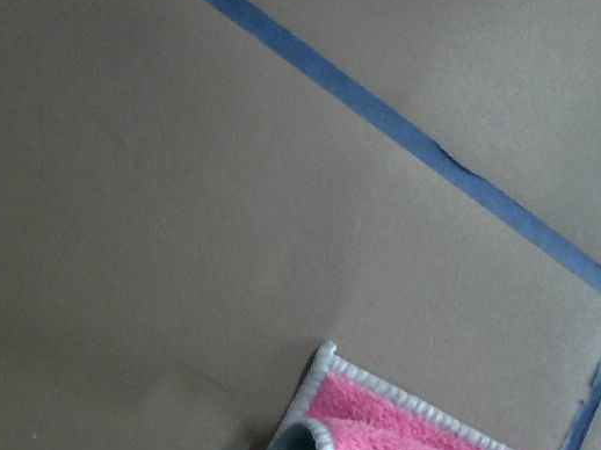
Along the camera's viewing axis, the spot at pixel (465, 209) is 216 mm out.
The spot at pixel (263, 201) is at a depth of 194 mm.
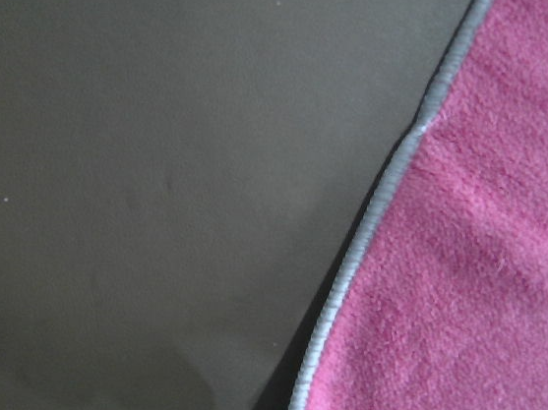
Along the camera's viewing axis, the spot at pixel (494, 42) is 167 mm out.
The spot at pixel (304, 279) is at a depth of 162 mm.
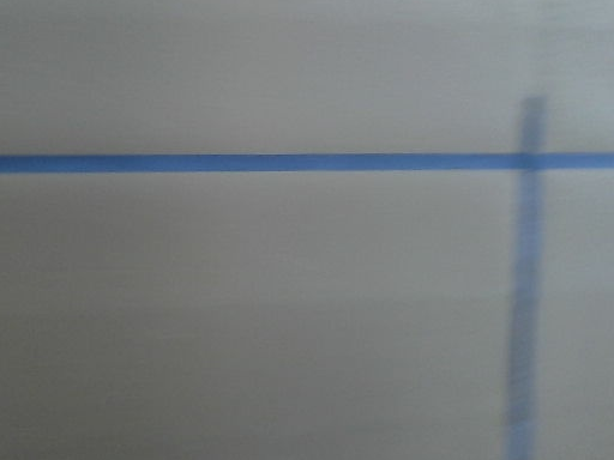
Along the camera's viewing axis, the spot at pixel (510, 324) is 357 mm out.
The spot at pixel (178, 67) is at a depth of 316 mm.
